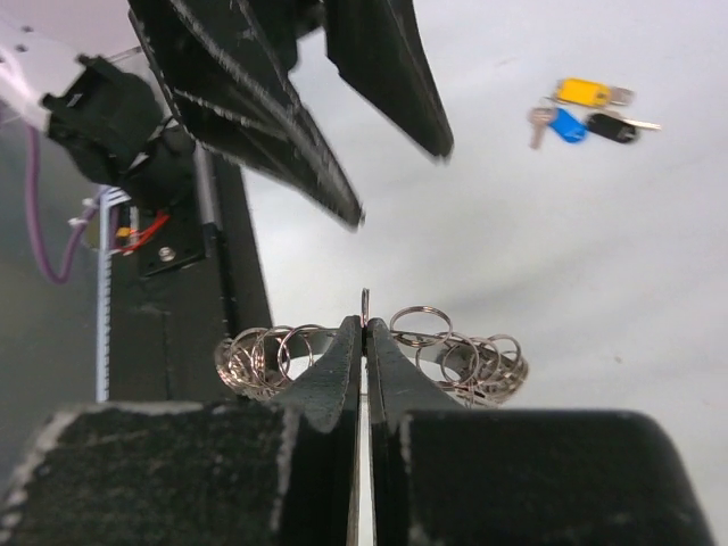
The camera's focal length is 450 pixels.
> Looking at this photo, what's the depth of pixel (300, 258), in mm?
Estimated at 423 millimetres.
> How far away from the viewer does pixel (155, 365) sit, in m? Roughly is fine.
0.40 metres from the camera.
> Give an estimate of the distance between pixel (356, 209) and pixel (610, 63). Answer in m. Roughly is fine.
Approximately 0.44 metres.
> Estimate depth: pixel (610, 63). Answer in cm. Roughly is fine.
45 centimetres, roughly.
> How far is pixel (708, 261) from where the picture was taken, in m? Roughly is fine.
About 0.34 metres.
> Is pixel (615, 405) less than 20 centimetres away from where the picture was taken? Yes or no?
no
